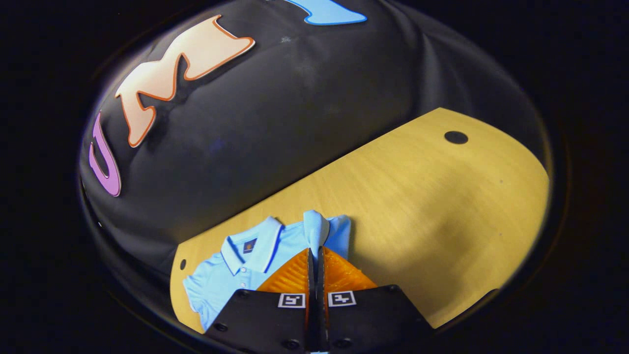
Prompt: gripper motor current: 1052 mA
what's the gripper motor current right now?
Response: the gripper motor current is 1052 mA.

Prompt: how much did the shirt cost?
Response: i can't tell the price from a photo.

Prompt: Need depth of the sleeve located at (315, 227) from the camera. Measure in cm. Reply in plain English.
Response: The distance from the camera to the sleeve located at (315, 227) is 15.6 centimetres.

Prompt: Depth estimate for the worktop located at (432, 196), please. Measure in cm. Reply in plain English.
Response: Along the camera's viewing axis, the worktop located at (432, 196) is 17.5 centimetres out.

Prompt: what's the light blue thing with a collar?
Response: a polo shirt

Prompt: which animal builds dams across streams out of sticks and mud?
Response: a beaver

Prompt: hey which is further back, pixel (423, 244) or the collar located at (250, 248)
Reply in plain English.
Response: Of pixel (423, 244) and the collar located at (250, 248), the more distant from the viewpoint is the collar located at (250, 248).

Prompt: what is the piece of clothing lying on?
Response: it's lying on the wooden table.

